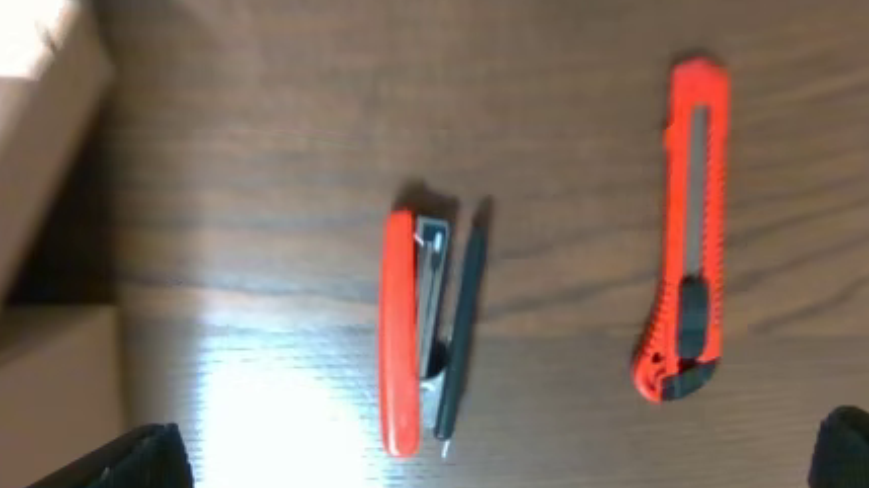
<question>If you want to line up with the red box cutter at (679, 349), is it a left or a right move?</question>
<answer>Right</answer>
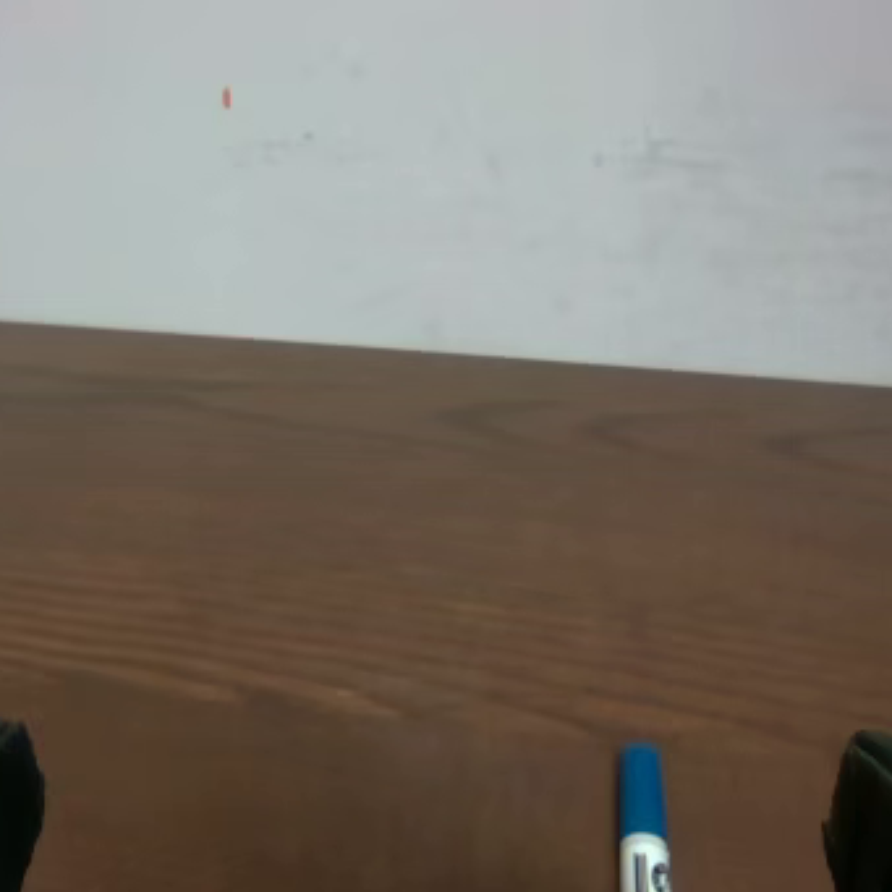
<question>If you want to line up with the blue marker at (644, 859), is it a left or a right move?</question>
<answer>Right</answer>
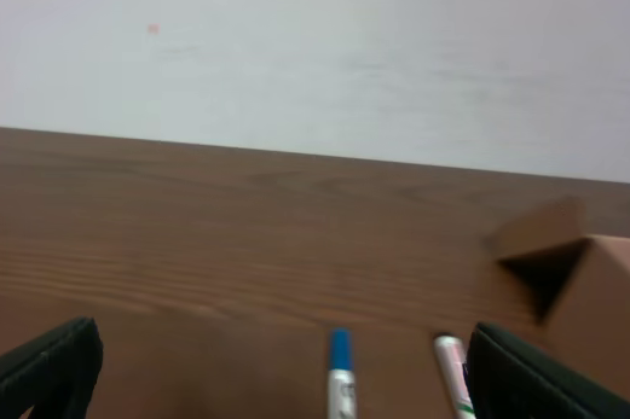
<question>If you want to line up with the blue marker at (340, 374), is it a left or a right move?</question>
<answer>Right</answer>
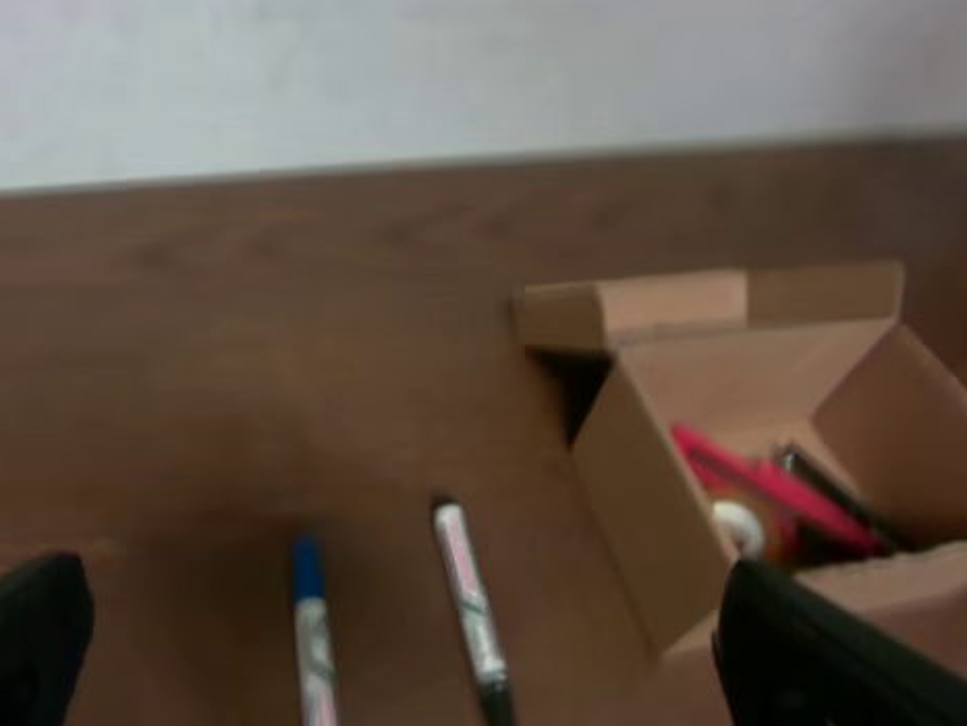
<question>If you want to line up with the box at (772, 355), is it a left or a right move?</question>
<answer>Right</answer>
